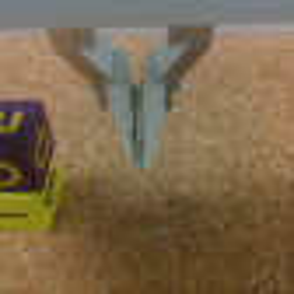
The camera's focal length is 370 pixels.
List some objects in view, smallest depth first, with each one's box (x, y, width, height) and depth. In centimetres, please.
purple letter block: [0, 102, 52, 90], 16.9 cm
yellow letter block: [0, 154, 63, 77], 19.8 cm

